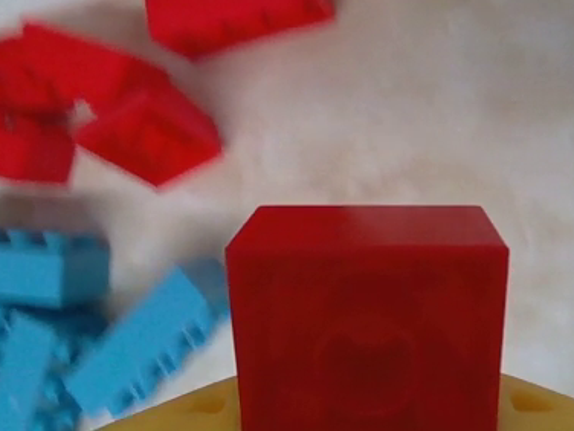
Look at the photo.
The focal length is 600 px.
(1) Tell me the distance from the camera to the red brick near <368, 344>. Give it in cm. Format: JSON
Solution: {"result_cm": 6.9}
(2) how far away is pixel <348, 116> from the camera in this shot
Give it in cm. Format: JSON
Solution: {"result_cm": 23.0}
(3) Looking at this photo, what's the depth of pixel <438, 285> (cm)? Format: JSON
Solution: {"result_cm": 6.6}
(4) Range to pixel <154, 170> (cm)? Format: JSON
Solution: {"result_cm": 23.5}
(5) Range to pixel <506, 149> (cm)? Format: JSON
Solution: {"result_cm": 21.2}
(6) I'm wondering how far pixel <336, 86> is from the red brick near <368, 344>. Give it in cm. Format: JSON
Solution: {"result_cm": 17.5}
